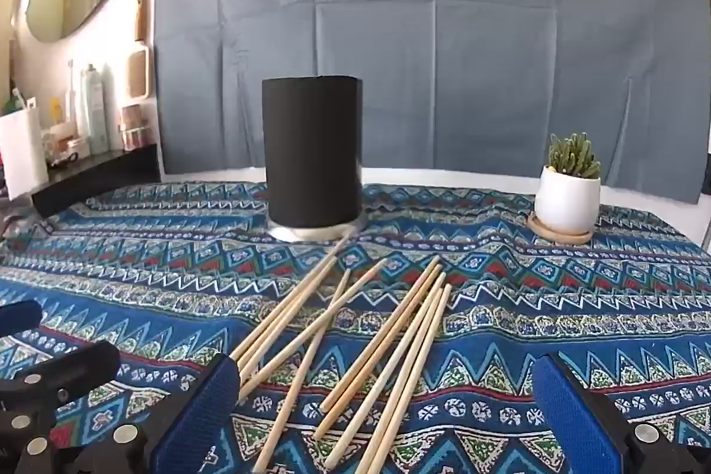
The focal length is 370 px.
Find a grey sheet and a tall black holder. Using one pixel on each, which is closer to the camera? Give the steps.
Grey sheet: pixel (499, 13), depth ≈ 49.1 cm
Tall black holder: pixel (311, 115), depth ≈ 32.1 cm
Depths: 32.1 < 49.1
Answer: tall black holder
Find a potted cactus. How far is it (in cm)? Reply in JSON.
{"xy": [567, 195], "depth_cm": 35.6}
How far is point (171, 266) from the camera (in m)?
0.31
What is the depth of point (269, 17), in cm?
54.1
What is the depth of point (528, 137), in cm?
57.6
